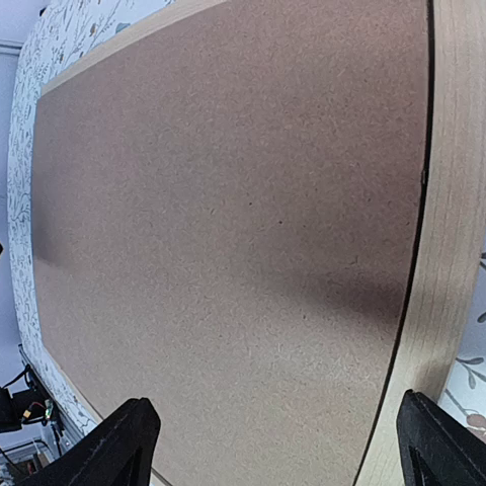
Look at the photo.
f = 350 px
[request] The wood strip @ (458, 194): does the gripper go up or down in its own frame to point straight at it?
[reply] It's up in the gripper's frame.
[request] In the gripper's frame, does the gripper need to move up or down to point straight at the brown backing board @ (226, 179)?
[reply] Go up.
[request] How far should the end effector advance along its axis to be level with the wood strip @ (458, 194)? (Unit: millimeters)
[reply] Something like 32 mm.
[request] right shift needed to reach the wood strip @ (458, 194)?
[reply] yes
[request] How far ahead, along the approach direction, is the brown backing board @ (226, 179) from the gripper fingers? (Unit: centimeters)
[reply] 9 cm or so.
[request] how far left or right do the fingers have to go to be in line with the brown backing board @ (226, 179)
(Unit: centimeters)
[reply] About 2 cm left, I think.
